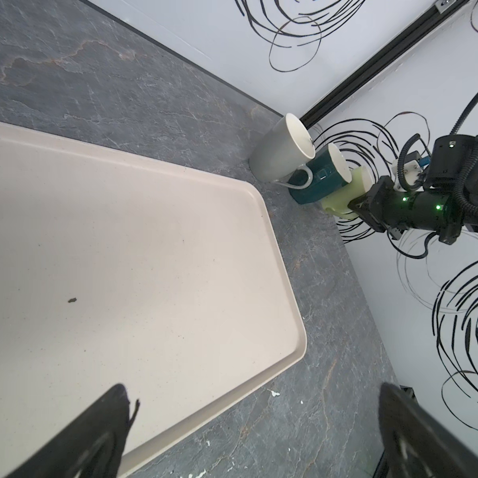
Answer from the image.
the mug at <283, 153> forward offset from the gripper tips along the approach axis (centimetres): 39
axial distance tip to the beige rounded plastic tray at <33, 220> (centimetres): 14
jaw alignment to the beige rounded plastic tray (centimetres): left 18 and up 0
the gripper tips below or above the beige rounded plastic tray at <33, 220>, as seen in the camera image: below
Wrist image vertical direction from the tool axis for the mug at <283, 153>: up
